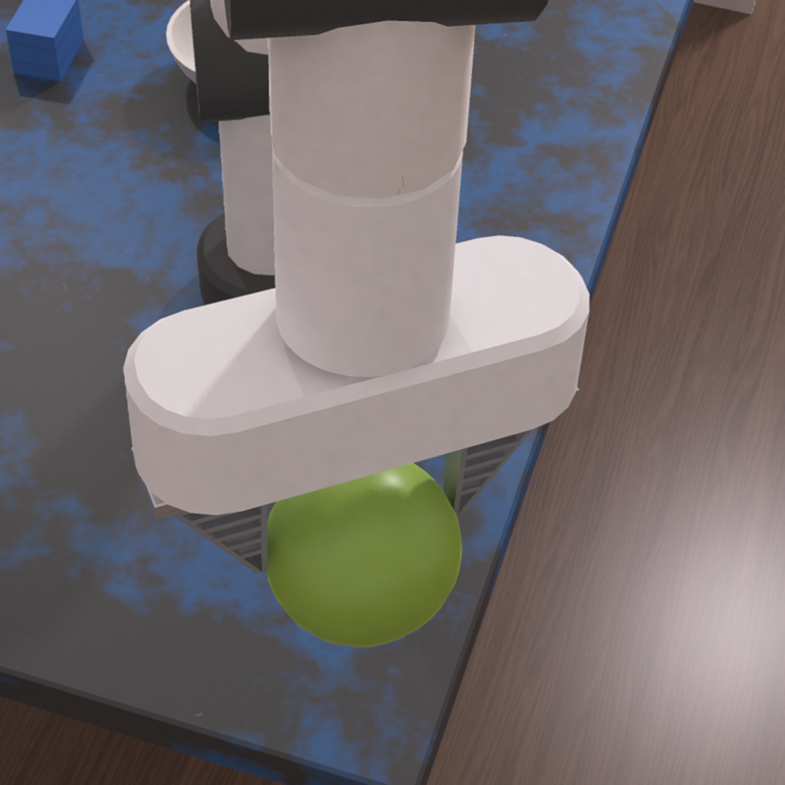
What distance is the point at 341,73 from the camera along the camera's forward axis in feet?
1.26

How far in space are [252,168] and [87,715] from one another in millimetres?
297

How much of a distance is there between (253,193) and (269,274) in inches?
2.45

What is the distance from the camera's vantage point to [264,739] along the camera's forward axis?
82.1cm

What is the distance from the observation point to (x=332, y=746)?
2.690 feet

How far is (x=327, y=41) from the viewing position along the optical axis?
0.38 m

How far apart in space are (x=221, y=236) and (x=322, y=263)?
1.875 ft

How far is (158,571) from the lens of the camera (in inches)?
34.75

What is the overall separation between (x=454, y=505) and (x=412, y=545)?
0.114ft

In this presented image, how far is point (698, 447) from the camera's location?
1742mm

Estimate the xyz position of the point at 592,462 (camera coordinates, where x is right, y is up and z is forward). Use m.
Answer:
(0.202, -0.071, 1.726)

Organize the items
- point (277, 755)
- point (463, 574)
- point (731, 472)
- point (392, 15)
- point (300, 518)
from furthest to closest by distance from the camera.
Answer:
point (731, 472)
point (463, 574)
point (277, 755)
point (300, 518)
point (392, 15)

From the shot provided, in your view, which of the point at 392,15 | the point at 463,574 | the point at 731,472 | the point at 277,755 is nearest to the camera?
the point at 392,15

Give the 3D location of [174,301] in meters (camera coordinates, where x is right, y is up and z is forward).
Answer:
(-0.128, 0.053, 1.006)

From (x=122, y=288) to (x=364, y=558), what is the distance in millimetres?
535

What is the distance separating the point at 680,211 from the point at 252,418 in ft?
5.17

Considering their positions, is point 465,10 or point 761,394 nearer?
point 465,10

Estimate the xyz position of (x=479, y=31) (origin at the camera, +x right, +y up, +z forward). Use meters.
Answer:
(0.060, 0.249, 1.181)

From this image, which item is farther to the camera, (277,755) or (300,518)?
(277,755)

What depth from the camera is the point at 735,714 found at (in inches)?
60.72

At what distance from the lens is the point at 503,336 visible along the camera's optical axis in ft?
1.55

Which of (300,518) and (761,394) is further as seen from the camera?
(761,394)

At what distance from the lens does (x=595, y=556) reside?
165.1 centimetres
